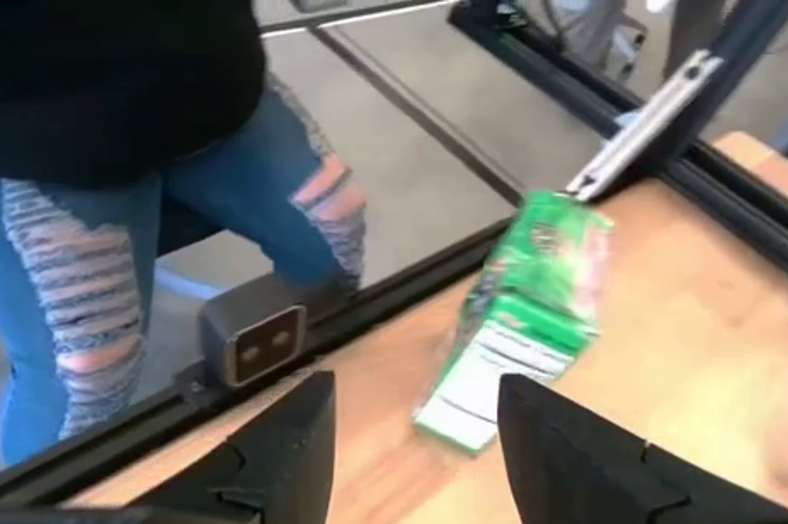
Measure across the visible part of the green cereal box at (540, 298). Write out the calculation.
Real span ≈ 13.5 cm
Opposite edges: (459, 445), (590, 210)
Span in the image = √((590 - 459)² + (445 - 210)²) = 269 px
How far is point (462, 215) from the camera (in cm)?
167.1
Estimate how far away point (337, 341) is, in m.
0.334
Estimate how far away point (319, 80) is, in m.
2.002
